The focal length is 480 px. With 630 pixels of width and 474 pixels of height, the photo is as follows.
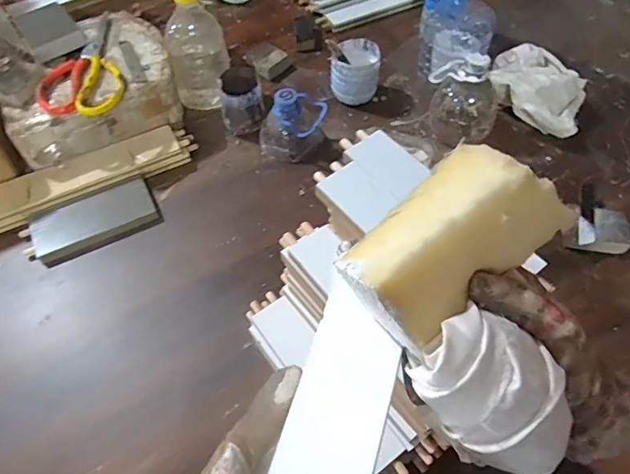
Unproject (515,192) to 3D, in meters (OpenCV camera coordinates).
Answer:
(0.089, -0.019, 0.212)

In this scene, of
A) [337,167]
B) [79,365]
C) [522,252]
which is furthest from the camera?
[79,365]

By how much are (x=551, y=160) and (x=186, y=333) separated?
0.54 m

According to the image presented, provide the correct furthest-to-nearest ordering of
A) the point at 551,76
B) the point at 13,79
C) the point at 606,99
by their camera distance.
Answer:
the point at 606,99
the point at 551,76
the point at 13,79

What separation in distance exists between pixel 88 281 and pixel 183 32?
1.195 ft

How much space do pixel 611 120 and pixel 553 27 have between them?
235 millimetres

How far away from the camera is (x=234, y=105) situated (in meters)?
0.66

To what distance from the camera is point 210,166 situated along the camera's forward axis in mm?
681

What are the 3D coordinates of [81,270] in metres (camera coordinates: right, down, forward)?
(-0.291, 0.042, 0.588)

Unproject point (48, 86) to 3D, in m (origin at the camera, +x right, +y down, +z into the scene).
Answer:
(-0.348, -0.197, 0.614)

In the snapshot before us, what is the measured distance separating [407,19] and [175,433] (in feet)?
2.46

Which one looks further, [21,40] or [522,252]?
[21,40]

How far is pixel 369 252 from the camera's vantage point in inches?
8.81

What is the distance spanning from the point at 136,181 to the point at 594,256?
23.07 inches

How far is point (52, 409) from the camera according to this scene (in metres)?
0.49

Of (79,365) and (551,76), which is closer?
(79,365)

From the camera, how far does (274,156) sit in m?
0.68

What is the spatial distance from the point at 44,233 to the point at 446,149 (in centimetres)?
56.2

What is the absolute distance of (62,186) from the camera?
619mm

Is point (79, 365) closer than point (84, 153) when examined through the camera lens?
Yes

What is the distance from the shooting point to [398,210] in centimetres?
24.1

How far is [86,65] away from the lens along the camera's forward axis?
2.091ft

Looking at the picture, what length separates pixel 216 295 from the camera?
0.58 meters
